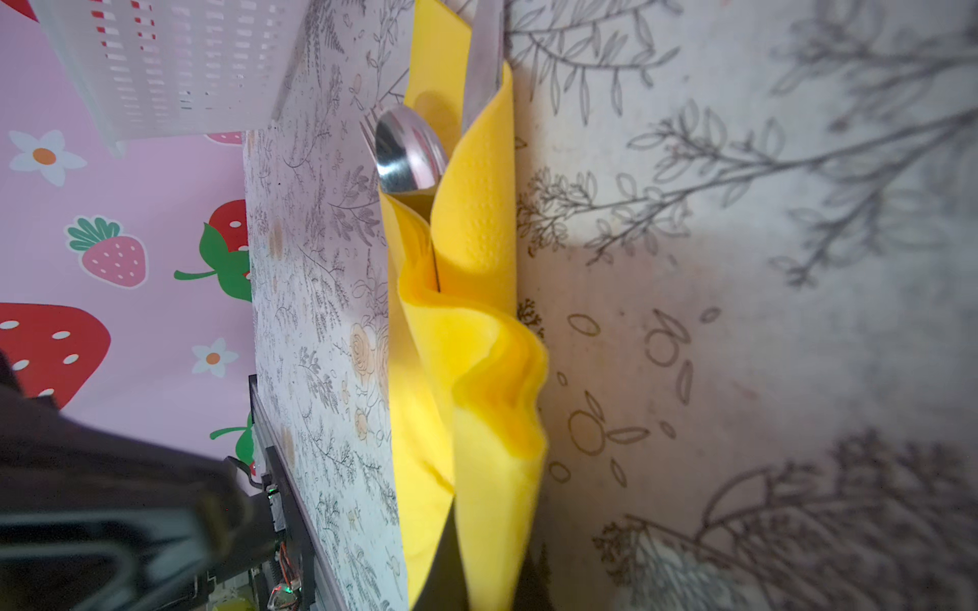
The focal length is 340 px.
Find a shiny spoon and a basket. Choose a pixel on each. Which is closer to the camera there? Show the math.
Shiny spoon: at (412, 160), depth ≈ 9.0 cm
Basket: at (174, 66), depth ≈ 20.0 cm
Compare the depths: 9.0 < 20.0
Answer: shiny spoon
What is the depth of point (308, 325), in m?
0.265
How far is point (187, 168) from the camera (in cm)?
51.8
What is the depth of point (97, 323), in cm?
48.0
